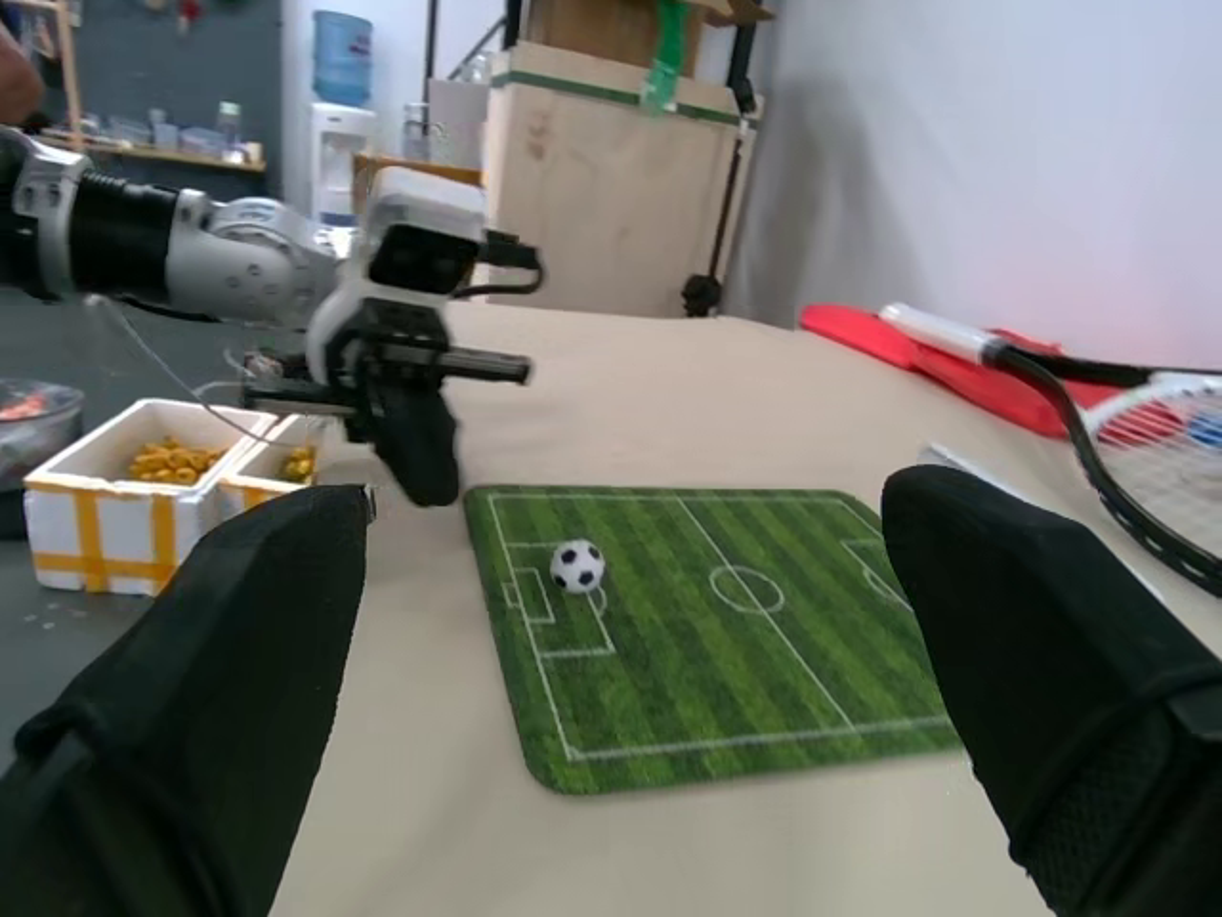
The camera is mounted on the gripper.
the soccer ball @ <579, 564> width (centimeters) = 2
